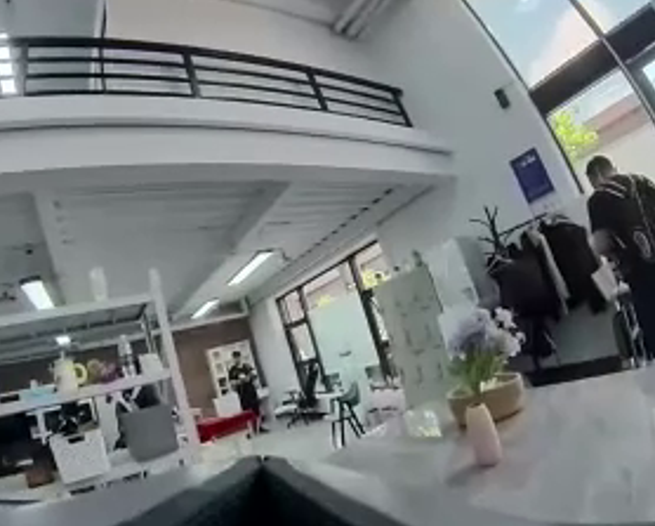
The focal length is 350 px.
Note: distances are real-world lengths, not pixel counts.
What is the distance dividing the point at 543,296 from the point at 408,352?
1800 millimetres

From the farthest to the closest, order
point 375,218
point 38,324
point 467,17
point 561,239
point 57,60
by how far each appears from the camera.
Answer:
point 375,218 → point 467,17 → point 561,239 → point 57,60 → point 38,324

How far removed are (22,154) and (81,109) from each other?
0.441 m

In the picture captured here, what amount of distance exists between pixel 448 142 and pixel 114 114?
3.420 meters

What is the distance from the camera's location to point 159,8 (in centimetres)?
298.0

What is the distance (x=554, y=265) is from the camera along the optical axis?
288.7 centimetres

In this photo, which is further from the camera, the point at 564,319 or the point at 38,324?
the point at 564,319

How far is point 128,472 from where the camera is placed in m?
1.355

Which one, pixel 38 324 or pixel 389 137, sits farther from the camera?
pixel 389 137

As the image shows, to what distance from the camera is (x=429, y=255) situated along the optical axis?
386.4cm

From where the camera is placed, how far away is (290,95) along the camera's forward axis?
3287mm

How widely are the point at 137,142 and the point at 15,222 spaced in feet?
4.753

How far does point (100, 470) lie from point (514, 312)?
3083mm

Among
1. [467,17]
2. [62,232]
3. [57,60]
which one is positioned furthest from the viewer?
[467,17]

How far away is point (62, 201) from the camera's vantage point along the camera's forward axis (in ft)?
7.399

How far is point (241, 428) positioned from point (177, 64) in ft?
12.696

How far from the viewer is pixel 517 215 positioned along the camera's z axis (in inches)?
135.88

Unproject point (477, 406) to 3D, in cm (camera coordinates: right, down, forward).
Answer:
(31.4, 28.9, 69.1)

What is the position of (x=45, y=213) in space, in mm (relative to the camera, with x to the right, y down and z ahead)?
(-2002, -387, 2059)

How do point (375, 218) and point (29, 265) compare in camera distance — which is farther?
point (375, 218)

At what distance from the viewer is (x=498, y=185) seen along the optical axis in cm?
358.4

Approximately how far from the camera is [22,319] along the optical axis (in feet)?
4.597

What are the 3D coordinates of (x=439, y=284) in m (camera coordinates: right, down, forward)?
(1.188, 0.217, 3.772)
